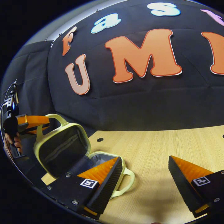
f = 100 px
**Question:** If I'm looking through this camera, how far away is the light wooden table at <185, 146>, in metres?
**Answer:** 0.365 metres

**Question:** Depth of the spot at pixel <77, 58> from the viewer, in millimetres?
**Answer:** 581 millimetres

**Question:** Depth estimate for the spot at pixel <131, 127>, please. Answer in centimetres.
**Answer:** 64.8 centimetres

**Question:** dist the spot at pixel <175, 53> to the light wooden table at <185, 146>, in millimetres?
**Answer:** 520 millimetres

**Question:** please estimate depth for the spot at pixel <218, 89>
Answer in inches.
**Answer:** 10.2 inches

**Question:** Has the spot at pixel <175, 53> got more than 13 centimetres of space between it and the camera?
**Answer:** yep

